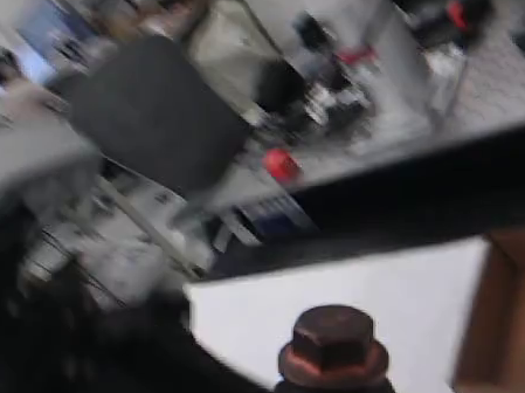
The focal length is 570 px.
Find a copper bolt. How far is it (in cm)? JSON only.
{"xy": [334, 352], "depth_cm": 9.3}
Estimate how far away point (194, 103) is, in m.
1.677
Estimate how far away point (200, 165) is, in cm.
163.3
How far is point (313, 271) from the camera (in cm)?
76.4
